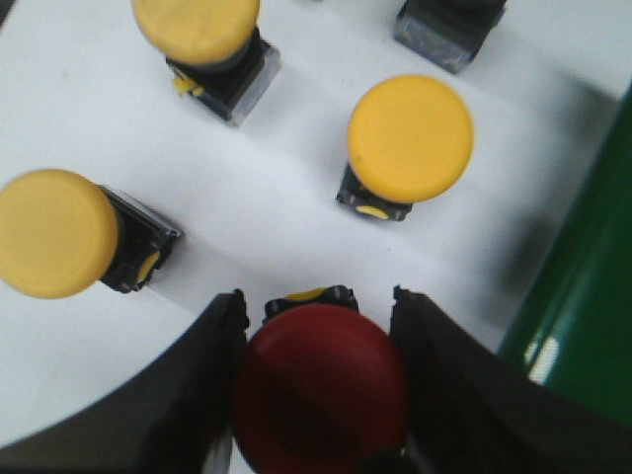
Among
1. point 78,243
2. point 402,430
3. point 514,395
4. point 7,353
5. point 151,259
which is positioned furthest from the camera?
point 7,353

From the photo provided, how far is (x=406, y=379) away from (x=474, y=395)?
0.036 meters

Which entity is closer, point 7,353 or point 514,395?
point 514,395

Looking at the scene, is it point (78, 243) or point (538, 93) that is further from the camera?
point (538, 93)

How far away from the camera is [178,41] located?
0.482 ft

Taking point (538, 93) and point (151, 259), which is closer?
point (151, 259)

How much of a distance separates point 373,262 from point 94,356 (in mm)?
130

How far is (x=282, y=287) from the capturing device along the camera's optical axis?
0.219 m

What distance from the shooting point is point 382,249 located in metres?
0.221

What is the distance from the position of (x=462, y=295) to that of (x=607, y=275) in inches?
2.93

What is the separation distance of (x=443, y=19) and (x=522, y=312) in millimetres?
113

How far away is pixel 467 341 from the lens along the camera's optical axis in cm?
8.8

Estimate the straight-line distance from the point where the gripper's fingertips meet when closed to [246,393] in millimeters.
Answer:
22

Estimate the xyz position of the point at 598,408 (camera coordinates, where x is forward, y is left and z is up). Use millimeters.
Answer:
(150, -86, -59)

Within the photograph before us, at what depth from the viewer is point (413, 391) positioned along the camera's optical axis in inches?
4.01

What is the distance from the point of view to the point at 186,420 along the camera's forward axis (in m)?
0.068

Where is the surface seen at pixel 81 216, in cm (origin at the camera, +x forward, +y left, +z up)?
(14.4, 6.9, 0.0)

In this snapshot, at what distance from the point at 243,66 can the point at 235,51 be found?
3.4 cm

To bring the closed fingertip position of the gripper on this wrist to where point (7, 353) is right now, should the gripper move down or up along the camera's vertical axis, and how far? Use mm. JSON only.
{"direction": "down", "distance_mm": 26}

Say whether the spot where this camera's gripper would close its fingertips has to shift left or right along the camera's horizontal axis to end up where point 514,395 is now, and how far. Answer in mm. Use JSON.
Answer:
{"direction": "right", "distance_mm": 28}

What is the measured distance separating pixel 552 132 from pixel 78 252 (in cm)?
20.2

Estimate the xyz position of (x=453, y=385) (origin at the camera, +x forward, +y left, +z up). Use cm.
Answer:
(7.7, -2.1, -2.6)

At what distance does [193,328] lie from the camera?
94 millimetres

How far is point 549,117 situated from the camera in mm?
227

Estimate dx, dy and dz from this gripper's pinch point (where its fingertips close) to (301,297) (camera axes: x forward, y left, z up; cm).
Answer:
(3.1, 0.4, 0.9)

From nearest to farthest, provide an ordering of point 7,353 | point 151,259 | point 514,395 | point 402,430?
point 514,395, point 402,430, point 151,259, point 7,353

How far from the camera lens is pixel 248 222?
0.220 m
